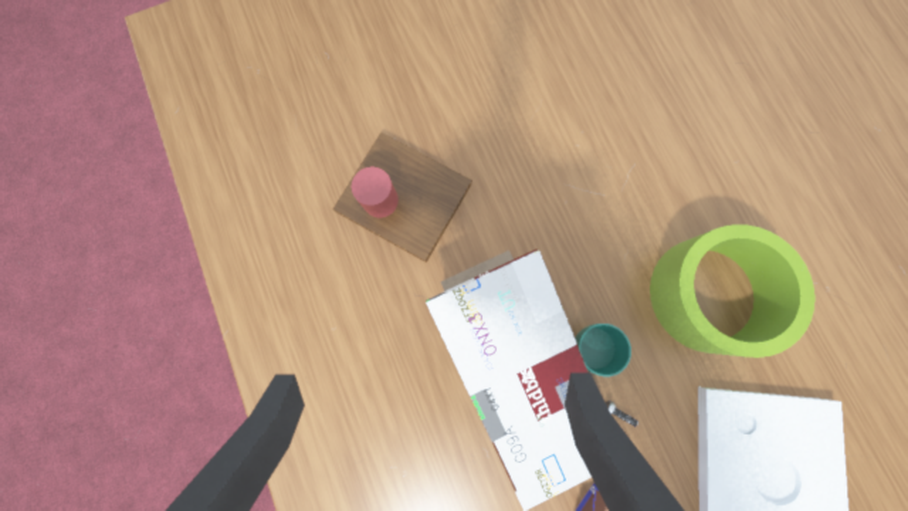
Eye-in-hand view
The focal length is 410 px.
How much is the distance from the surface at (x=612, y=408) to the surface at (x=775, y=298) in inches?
6.0

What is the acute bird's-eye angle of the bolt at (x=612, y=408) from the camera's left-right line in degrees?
30

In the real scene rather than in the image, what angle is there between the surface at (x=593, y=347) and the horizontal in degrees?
0

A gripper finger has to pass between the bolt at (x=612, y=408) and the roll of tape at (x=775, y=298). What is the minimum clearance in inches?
2.8

